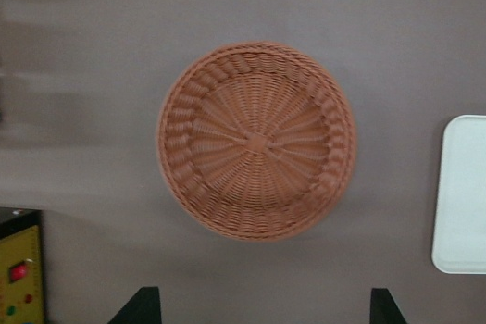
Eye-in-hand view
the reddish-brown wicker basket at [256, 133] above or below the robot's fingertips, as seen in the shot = Above.
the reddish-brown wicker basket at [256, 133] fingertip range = 16.7in.
